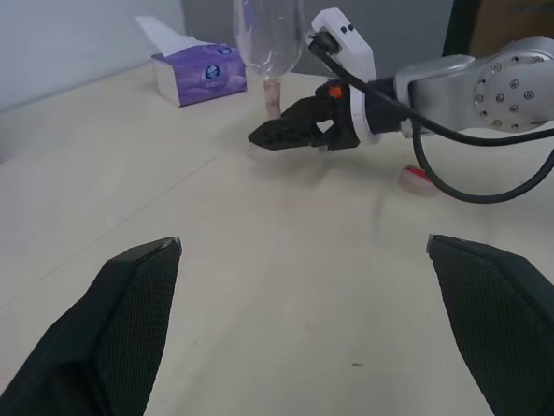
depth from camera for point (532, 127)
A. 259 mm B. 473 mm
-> A.
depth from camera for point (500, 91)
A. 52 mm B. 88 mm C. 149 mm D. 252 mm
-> D.
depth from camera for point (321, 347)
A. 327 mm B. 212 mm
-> B.
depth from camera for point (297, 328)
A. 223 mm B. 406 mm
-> A.
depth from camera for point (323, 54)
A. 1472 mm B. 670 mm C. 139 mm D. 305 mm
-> D.
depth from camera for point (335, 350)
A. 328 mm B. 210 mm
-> B.
